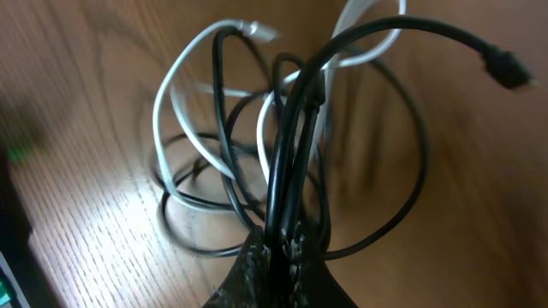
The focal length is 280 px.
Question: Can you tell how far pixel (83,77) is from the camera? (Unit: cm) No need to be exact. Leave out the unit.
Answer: 28

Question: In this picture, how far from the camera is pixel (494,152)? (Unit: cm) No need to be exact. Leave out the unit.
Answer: 29

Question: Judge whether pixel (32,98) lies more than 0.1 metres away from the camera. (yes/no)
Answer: yes

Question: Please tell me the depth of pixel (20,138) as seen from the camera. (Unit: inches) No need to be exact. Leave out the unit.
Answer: 11

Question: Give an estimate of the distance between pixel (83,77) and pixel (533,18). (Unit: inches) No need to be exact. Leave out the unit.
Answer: 19

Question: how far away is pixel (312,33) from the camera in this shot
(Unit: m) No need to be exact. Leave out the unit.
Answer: 0.29

